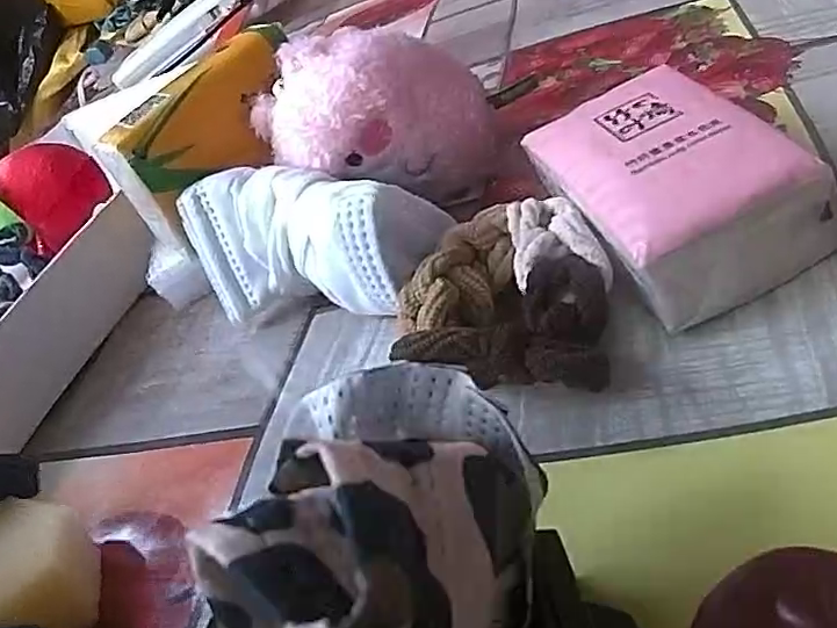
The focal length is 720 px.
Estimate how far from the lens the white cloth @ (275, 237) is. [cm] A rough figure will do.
20
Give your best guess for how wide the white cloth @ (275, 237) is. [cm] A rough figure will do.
3
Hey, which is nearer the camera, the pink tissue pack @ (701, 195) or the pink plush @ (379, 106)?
pink tissue pack
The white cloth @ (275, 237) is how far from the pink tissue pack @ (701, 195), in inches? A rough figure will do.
5
